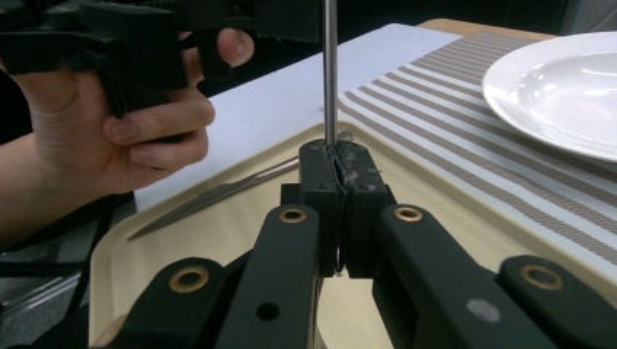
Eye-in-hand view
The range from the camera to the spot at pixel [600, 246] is 191mm.
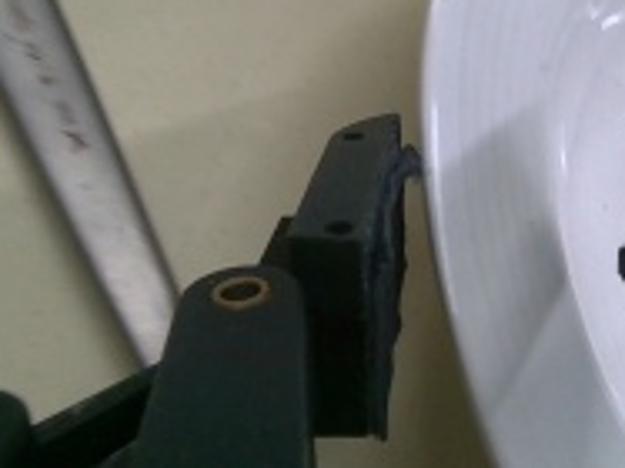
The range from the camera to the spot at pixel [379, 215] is 81mm.
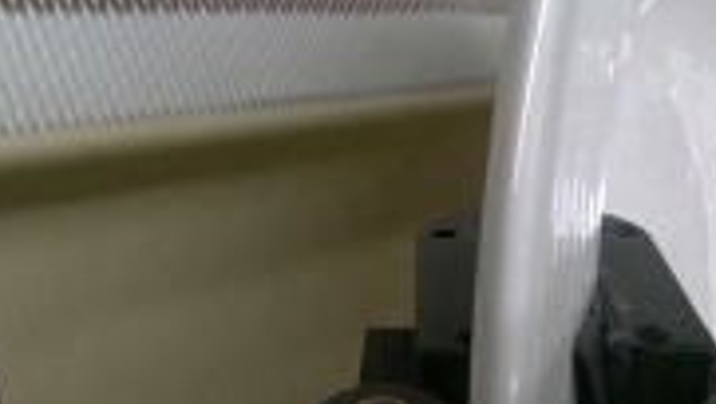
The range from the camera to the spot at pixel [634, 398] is 76mm.
